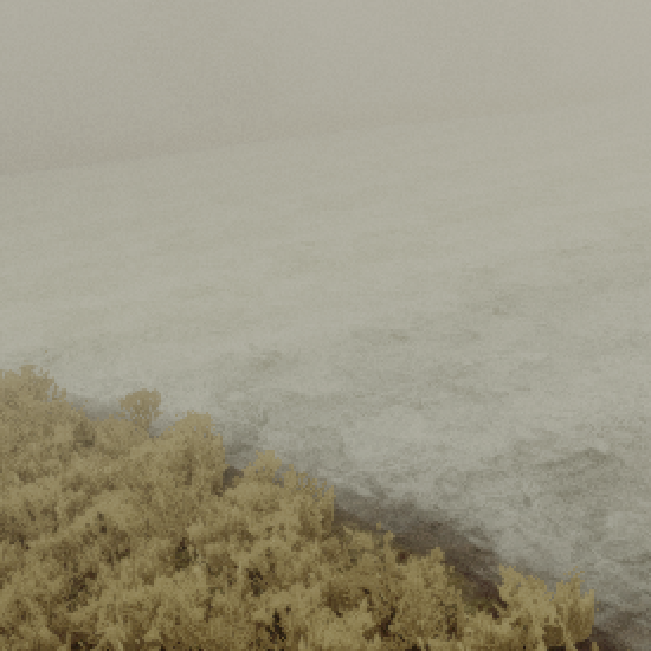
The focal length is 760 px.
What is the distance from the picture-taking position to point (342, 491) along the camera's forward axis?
712 cm

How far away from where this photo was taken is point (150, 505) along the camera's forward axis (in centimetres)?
677

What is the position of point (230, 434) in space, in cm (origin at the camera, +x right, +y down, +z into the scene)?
(-105, 124, 870)

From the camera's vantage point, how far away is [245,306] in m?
14.2

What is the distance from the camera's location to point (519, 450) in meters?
7.43

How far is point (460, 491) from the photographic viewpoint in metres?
6.88

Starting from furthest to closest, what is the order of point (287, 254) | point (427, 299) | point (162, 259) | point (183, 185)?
point (183, 185) → point (162, 259) → point (287, 254) → point (427, 299)

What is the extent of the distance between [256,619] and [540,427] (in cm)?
407

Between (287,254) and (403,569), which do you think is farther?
(287,254)

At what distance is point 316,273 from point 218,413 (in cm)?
701

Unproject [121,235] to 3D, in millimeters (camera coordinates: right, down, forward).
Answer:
(-6374, -2834, 24821)

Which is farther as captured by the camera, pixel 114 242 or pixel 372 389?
pixel 114 242

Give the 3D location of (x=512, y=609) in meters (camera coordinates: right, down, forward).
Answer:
(1.21, 1.83, 4.75)

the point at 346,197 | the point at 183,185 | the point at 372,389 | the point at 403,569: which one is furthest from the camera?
the point at 183,185

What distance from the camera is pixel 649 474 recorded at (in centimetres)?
667

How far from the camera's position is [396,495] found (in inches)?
273

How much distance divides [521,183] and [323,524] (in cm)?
1955

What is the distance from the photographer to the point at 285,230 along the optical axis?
21677mm

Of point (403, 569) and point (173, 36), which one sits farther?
point (173, 36)

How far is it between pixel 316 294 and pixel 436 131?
3029cm

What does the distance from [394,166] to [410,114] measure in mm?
18234

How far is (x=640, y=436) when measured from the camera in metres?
7.34

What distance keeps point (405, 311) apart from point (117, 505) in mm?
6864
